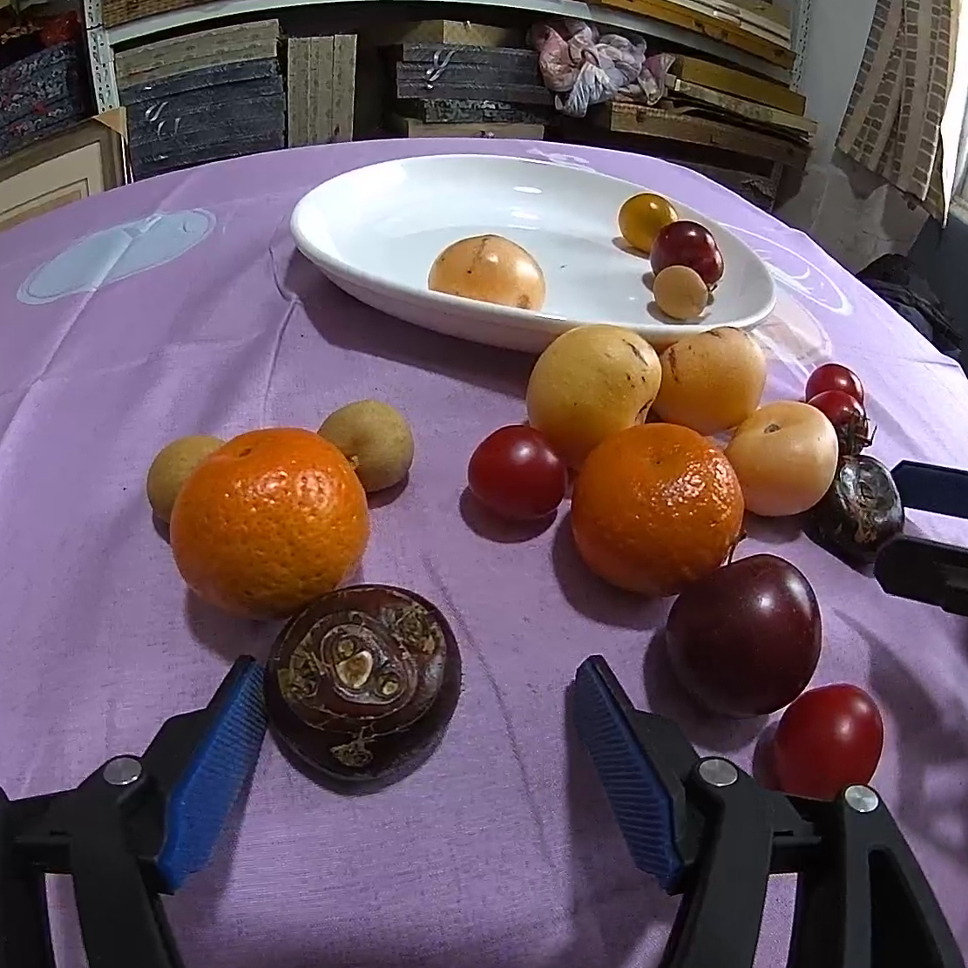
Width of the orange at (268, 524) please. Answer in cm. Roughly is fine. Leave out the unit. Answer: 5
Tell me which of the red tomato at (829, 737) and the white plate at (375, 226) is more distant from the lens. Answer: white plate
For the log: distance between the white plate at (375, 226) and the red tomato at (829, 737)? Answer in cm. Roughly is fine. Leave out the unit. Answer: 32
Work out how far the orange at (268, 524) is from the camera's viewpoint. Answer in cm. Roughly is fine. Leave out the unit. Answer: 11
